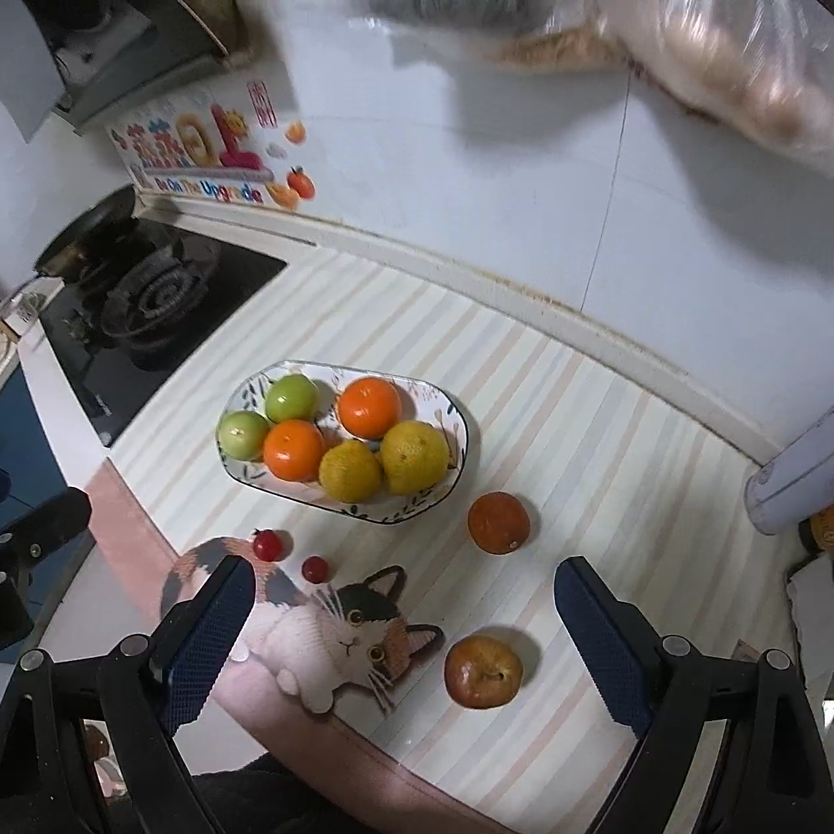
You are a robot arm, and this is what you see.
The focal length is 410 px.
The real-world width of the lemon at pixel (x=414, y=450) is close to 61 mm.
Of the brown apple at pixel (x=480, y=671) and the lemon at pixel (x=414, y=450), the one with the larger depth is the lemon.
